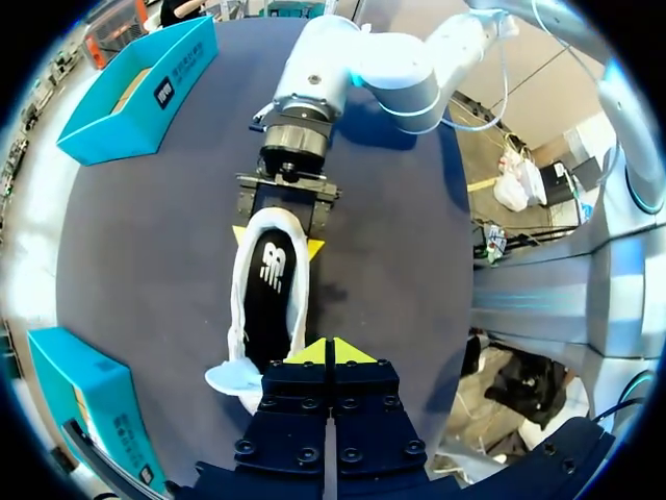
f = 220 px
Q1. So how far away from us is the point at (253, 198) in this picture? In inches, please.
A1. 9.9 inches

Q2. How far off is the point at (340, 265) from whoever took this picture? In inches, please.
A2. 12.9 inches

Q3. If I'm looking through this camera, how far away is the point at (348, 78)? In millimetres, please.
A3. 222 millimetres

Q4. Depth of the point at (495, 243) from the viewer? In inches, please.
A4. 34.3 inches

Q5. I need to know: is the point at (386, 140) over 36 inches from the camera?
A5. nope

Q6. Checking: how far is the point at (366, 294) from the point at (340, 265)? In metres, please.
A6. 0.060 metres

